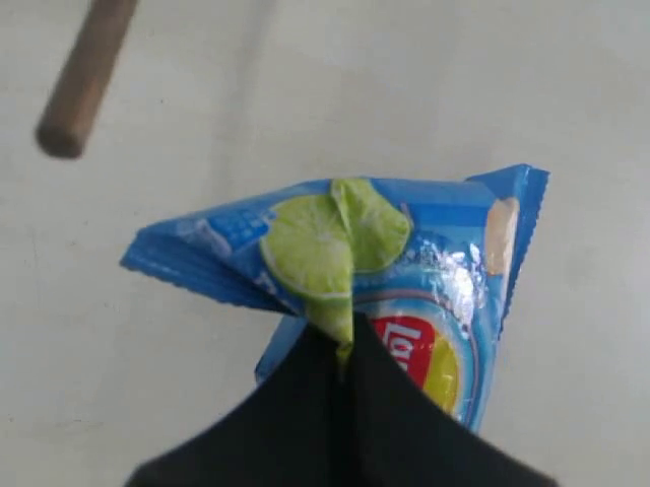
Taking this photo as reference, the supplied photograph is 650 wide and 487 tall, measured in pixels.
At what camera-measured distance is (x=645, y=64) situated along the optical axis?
26.6 cm

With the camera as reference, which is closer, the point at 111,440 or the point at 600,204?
the point at 111,440

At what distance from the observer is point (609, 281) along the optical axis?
0.878 feet

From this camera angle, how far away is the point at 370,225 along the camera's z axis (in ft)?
0.386

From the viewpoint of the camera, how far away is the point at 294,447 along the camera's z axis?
0.204 feet

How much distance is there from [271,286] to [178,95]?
12.7cm

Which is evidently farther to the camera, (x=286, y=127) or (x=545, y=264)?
(x=545, y=264)

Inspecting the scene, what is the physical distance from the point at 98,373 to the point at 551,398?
8.63 inches

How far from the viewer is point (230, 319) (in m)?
0.214

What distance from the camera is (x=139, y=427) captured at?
208 millimetres

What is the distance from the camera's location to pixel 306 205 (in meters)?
0.113

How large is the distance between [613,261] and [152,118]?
23.9cm

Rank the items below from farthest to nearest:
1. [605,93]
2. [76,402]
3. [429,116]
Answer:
[605,93], [429,116], [76,402]

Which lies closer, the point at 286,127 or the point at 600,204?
the point at 286,127

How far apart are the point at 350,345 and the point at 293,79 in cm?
14.6

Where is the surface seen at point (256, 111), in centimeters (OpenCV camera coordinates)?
(-2.9, -4.7, 21.2)

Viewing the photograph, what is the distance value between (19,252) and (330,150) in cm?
12.9

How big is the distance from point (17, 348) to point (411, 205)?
0.164 meters

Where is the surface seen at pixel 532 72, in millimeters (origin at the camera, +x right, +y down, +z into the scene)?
(102, -74, 247)

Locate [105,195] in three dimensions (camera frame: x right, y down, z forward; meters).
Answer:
(-0.086, -0.011, 0.198)

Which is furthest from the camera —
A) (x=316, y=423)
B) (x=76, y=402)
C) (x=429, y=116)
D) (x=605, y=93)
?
(x=605, y=93)

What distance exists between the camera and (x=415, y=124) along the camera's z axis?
0.232 m

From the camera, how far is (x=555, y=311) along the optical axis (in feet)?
0.851
